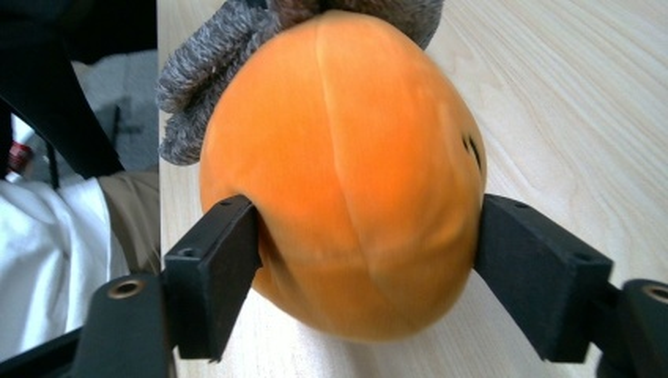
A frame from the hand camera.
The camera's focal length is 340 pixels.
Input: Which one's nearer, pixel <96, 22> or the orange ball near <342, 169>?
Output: the orange ball near <342, 169>
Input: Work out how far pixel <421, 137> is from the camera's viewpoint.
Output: ~3.3 inches
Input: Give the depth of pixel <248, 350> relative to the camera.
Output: ~6.9 inches
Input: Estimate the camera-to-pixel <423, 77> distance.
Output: ~3.5 inches
